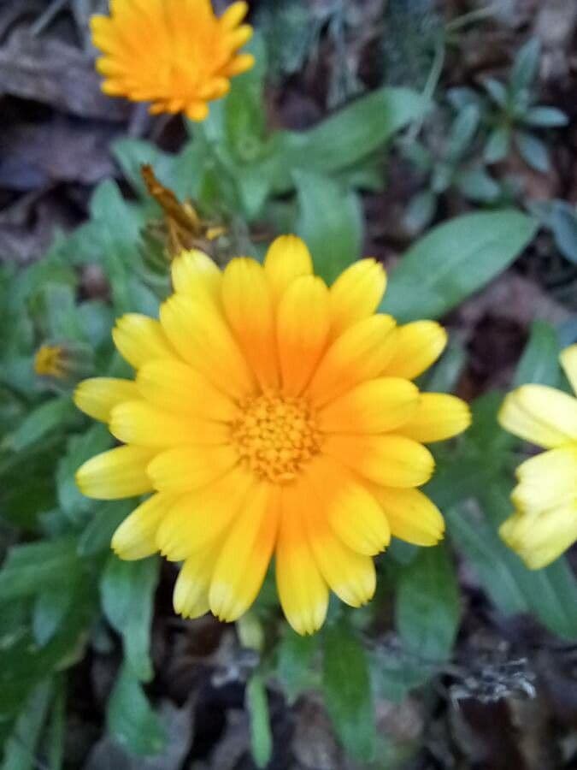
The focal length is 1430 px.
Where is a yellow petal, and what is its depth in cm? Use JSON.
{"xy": [297, 568], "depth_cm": 20.3}
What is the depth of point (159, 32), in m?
0.254
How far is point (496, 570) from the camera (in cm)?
26.0
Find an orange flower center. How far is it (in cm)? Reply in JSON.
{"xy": [276, 435], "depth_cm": 21.5}
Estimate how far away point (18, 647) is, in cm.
27.1
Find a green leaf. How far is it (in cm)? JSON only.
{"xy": [456, 263], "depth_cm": 26.6}
